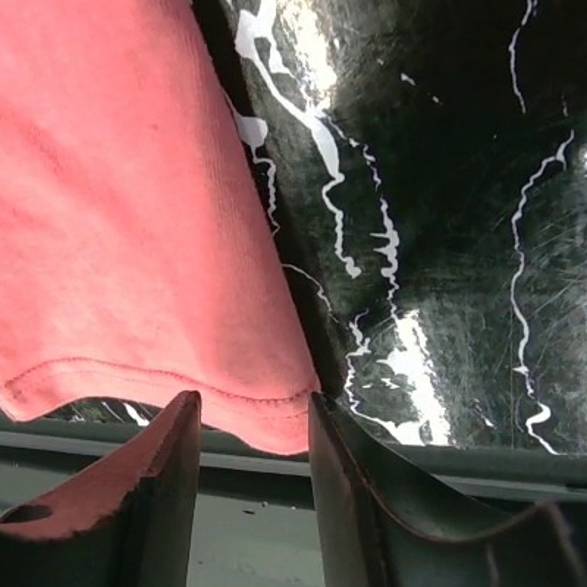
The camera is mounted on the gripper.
Exercise: find the lateral displacement from the fingertips to the cloth located at <24, 214>. Measure in cm. Roughly is fine. Don't use digits. -> Six centimetres left.
After a 2 centimetres push forward along its pointing axis, is the end effector still shy of the cloth located at <24, 214>? Write 1 for yes and 0 for no. -> 1
